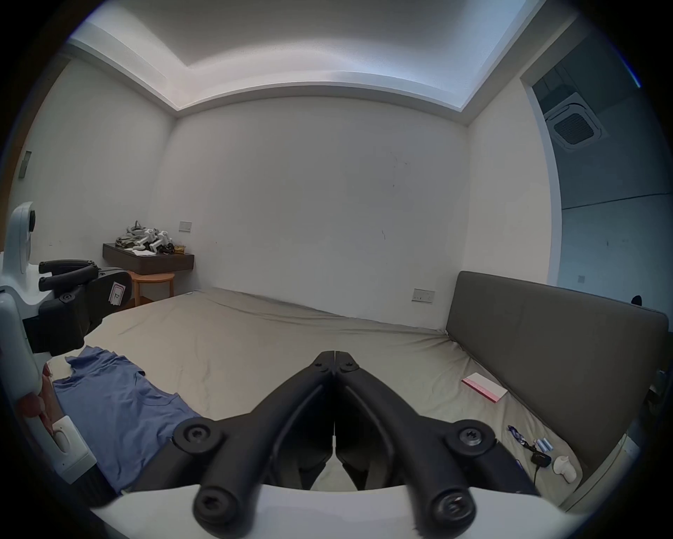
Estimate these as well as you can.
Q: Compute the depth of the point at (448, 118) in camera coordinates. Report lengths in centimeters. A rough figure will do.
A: 126cm or so.
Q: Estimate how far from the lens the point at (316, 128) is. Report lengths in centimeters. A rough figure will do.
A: Somewhere near 137cm.
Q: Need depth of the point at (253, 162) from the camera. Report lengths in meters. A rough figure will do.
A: It's 1.43m away.
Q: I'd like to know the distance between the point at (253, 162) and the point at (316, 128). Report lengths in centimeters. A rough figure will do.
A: Somewhere around 60cm.
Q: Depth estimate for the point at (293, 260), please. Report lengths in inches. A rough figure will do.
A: Around 58in.
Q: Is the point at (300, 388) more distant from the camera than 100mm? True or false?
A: False.
